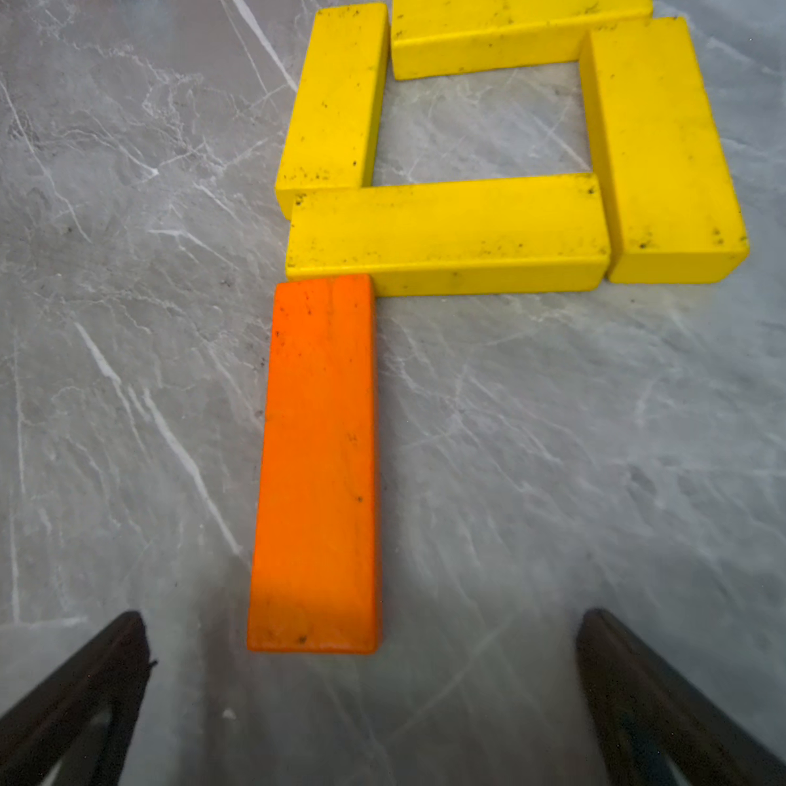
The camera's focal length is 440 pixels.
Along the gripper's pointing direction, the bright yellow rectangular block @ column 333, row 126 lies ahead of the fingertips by 4in.
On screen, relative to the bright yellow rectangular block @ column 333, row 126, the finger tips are lower.
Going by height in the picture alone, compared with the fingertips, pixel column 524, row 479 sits higher.
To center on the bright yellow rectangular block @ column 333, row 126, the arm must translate left.
